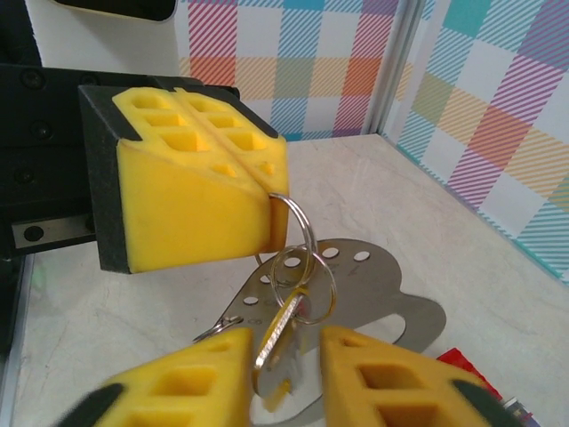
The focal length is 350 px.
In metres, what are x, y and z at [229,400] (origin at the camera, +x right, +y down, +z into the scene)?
(-0.009, 0.032, 0.059)

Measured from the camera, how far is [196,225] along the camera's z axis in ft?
0.266

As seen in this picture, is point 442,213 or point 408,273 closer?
point 408,273

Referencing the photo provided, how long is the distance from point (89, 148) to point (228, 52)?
2.058 ft

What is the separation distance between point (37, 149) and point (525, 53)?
27.40 inches

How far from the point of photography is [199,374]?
2.82 inches

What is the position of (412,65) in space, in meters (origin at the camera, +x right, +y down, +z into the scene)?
(0.295, -0.334, 0.776)

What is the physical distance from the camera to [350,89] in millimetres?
819

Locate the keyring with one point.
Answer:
(292, 213)

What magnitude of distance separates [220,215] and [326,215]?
51.6 centimetres

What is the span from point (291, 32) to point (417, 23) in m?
0.285

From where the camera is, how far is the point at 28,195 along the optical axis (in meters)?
0.115

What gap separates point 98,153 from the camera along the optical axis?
0.092 metres

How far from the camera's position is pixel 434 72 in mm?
725

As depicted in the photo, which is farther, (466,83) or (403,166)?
(403,166)

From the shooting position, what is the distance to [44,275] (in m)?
0.428

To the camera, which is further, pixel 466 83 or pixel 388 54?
pixel 388 54

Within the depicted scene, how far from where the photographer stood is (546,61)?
0.536 metres
